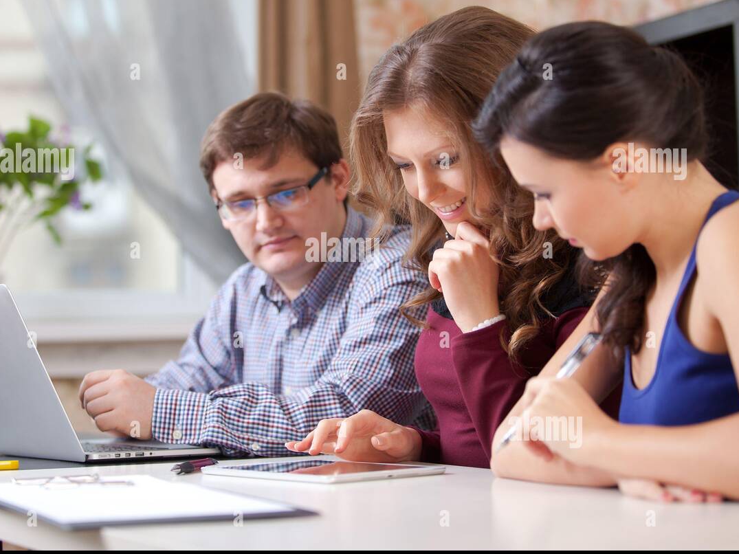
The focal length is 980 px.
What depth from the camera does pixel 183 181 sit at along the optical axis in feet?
8.87

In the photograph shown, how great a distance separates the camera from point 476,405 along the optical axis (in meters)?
1.23

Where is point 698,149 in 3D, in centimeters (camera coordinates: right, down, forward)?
(32, -12, 96)

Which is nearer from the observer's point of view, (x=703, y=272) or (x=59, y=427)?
(x=703, y=272)

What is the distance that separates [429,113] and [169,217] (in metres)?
1.49

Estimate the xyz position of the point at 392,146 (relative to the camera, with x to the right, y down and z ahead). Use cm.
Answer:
(3, -18, 137)

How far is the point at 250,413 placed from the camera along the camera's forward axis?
1444mm

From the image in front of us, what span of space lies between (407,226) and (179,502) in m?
0.93

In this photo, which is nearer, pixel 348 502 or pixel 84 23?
pixel 348 502

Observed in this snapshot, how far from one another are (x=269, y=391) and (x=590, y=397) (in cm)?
62

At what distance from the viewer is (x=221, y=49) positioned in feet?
9.05

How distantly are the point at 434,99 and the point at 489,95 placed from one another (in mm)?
326

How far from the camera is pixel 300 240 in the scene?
1796mm

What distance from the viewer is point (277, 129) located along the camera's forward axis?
1807 mm

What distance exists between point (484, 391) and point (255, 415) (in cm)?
39

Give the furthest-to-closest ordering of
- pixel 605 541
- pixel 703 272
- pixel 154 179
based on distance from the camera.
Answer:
pixel 154 179, pixel 703 272, pixel 605 541

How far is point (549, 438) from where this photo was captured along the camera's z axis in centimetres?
95

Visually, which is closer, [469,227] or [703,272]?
[703,272]

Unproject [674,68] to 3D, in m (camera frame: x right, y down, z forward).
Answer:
(0.29, -0.20, 0.96)

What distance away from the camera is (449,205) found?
1359 mm

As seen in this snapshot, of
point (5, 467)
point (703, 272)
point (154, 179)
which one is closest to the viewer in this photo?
point (703, 272)

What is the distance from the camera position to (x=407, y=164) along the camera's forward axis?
136 centimetres

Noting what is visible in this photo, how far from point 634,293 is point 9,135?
1985 millimetres
